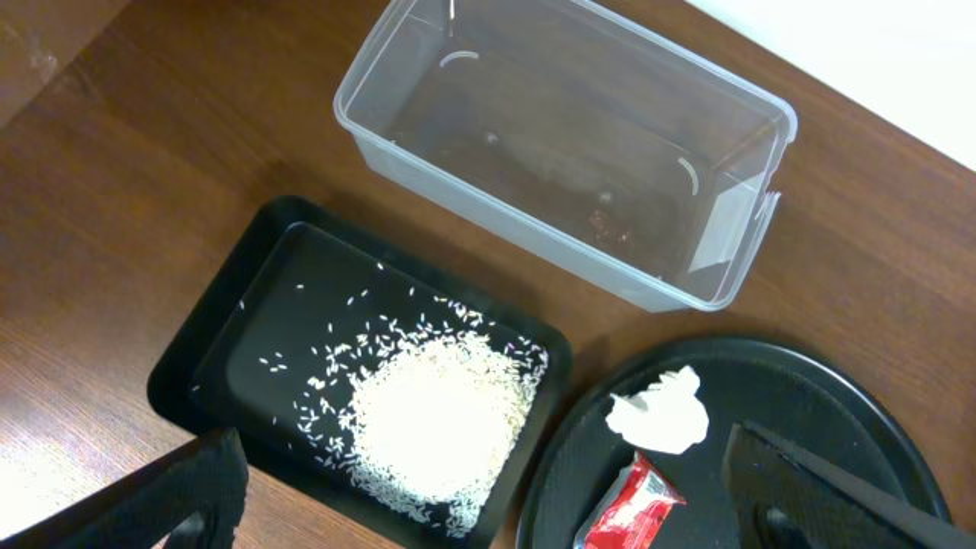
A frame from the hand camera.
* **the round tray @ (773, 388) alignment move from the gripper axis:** 9.8 inches to the right; 8.1 inches down.
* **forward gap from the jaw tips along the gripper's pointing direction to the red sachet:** 7.5 inches.
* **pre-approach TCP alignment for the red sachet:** 4.2 inches to the right; 10.5 inches down.
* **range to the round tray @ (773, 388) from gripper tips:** 16.7 inches.
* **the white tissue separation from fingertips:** 12.7 inches.
